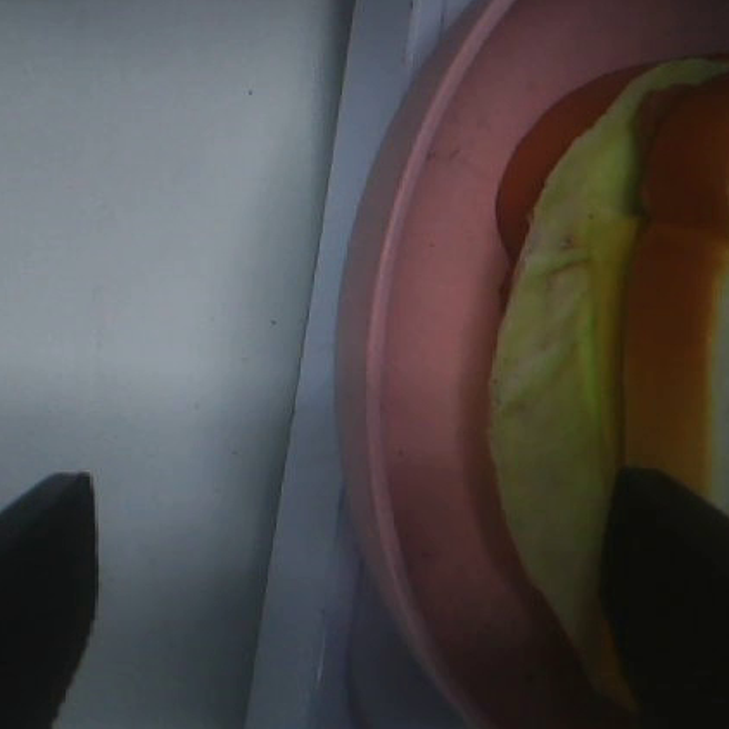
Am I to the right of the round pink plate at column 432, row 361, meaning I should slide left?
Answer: no
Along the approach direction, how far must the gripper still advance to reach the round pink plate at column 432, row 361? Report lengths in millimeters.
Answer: 64
